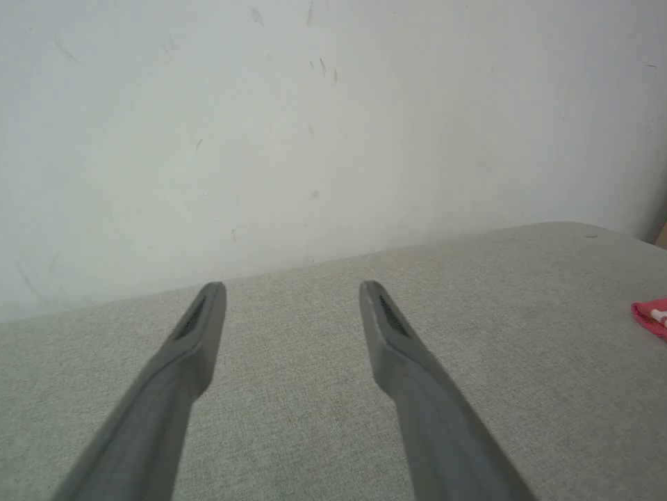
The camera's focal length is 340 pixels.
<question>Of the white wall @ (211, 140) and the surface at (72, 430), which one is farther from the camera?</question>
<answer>the white wall @ (211, 140)</answer>
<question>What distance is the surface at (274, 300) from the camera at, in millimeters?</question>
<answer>~310 millimeters</answer>
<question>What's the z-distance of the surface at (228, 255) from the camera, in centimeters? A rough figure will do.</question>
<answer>~49 centimeters</answer>
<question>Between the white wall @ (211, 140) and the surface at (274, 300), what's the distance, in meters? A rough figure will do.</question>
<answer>~0.22 meters</answer>
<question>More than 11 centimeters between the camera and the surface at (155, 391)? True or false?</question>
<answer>false</answer>
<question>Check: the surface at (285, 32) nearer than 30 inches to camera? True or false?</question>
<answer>true</answer>
